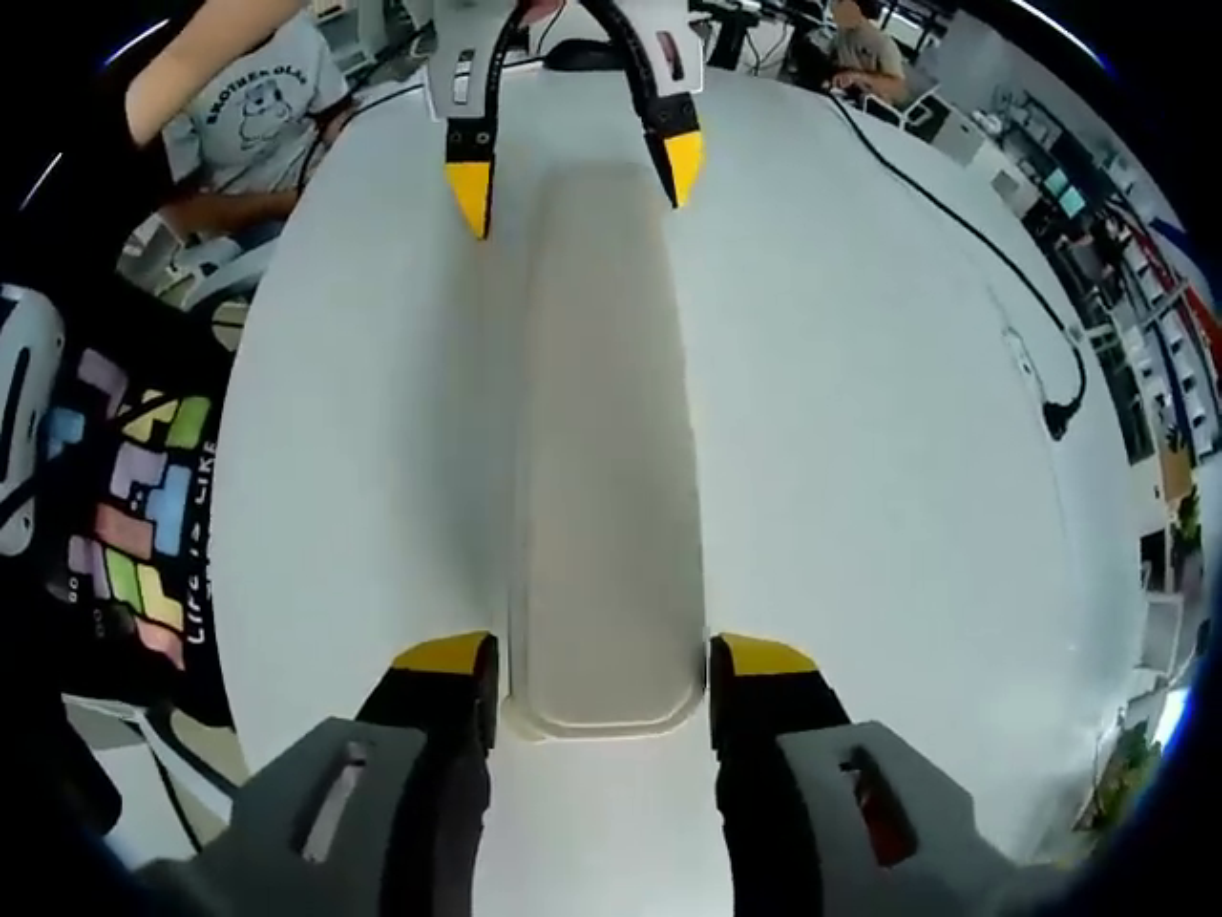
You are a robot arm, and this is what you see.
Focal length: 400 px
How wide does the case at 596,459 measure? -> 5.1 cm wide.
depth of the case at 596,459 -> 11.4 cm from the camera.
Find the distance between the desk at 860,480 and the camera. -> Approximately 15.3 cm.
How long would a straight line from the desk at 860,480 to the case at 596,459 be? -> Around 12.2 cm, point to point.
